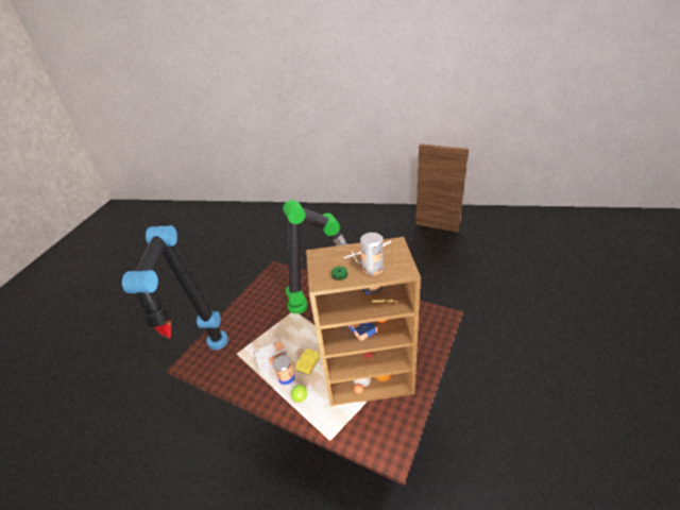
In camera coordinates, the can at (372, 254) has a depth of 1.14 m.
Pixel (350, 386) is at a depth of 1.59 m.
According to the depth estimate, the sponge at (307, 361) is 1.67 m from the camera.
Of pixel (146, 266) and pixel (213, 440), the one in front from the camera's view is pixel (146, 266).
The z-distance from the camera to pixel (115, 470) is 2.04 m.
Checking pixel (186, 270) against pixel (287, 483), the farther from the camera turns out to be pixel (287, 483).
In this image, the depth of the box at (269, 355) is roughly 1.68 m.
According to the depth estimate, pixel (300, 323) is 1.91 m from the camera.
